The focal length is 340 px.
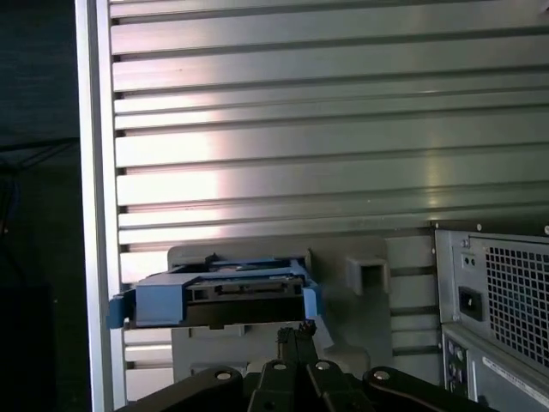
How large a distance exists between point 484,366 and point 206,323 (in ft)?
0.720

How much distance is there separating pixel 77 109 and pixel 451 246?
1307 mm

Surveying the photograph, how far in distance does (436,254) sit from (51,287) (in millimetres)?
1276

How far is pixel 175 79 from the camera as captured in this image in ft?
1.151

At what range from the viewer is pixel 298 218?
0.344m

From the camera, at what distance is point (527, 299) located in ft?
0.736

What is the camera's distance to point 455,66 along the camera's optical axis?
344 mm

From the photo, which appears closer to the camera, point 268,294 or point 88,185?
point 268,294

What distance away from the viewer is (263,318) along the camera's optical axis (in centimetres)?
18.9

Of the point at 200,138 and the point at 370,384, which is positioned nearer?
the point at 370,384

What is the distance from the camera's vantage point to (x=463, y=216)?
0.342m

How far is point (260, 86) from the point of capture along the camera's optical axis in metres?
0.348

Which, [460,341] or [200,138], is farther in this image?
[200,138]

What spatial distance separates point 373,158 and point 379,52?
109 mm

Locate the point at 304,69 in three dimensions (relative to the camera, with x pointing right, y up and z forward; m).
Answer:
(0.030, 0.144, 0.348)

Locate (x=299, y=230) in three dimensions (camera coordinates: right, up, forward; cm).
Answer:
(2.5, -2.1, 34.4)

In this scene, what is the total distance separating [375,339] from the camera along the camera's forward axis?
334 millimetres

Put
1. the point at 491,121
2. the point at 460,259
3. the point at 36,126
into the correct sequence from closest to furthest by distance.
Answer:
1. the point at 460,259
2. the point at 491,121
3. the point at 36,126

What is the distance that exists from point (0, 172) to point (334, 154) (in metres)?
1.186

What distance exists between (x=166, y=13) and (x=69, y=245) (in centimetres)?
107.0

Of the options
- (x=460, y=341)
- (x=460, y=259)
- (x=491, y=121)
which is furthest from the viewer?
(x=491, y=121)

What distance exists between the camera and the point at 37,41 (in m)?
1.229

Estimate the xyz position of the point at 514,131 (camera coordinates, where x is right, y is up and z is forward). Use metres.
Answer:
(0.245, 0.080, 0.342)
